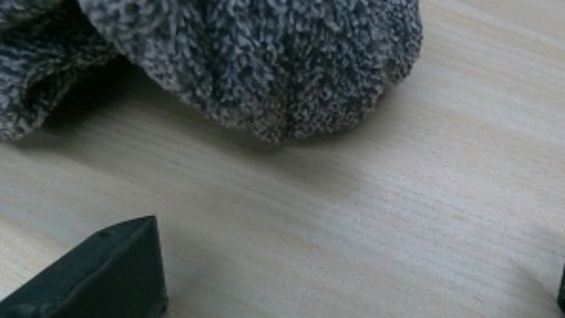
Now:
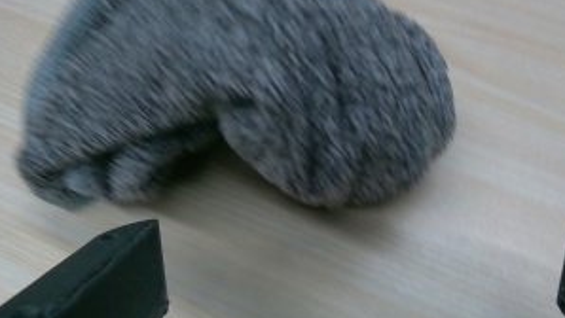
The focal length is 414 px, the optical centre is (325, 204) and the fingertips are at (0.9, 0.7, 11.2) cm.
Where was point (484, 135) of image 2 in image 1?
[462, 62]
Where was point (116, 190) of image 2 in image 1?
out of view
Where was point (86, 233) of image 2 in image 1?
out of view
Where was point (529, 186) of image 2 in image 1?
[515, 118]
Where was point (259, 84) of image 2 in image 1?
out of view
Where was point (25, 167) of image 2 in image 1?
out of view
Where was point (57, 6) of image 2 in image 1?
out of view
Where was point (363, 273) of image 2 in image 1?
[309, 221]
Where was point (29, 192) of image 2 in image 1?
out of view
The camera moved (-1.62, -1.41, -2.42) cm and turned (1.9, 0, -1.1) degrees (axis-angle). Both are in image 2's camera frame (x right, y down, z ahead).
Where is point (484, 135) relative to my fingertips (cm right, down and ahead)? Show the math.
In image 1: (462, 62)
Lens distortion: small
With the camera's turn undone = (462, 62) rotated by (-1.9, 0, 1.1) degrees = (463, 80)
Parallax in y = 80 − 135 = -55 px
Pixels from centre = 80 − 204 = -124 px
Depth = (focal length × move down − pixels from centre × move ahead) ÷ parallax = (414 × (-1.41) − (-124) × (-2.42)) ÷ (-55) = (-583.74 − 300.08) ÷ (-55) = -883.82 ÷ (-55) = 16.1 cm
Right of the camera = (x − centre x) × depth ÷ focal length = (484 − 325) × 16.1 ÷ 414 = 6.2 cm
Down from the camera = (y − centre y) × depth ÷ focal length = (135 − 204) × 16.1 ÷ 414 = -2.7 cm
From the fingertips = (right, down, depth) − fingertips = (6.2, -2.7, 16.1) − (0.9, 0.7, 11.2) = (5.3, -3.4, 4.9) cm
If I closed now, would that point be between the fingertips? no
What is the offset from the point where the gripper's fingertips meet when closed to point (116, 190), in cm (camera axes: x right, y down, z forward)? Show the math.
In image 1: out of view, so can't triangulate
Depth ≈ 12.1 cm
Right of the camera = (x − centre x) × depth ÷ focal length = (116 − 325) × 12.1 ÷ 414 = -6.1 cm
Down from the camera = (y − centre y) × depth ÷ focal length = (190 − 204) × 12.1 ÷ 414 = -0.4 cm
From the fingertips = (right, down, depth) − fingertips = (-6.1, -0.4, 12.1) − (0.9, 0.7, 11.2) = (-7.0, -1.1, 0.9) cm
If I closed now, would that point be between the fingertips? no
